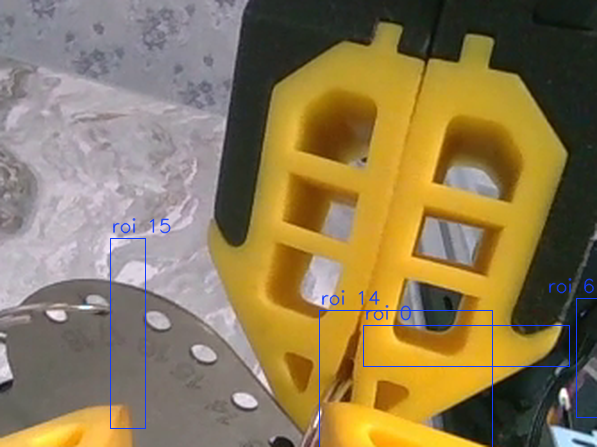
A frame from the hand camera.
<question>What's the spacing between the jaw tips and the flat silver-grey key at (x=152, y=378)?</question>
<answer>2.2 cm away.</answer>
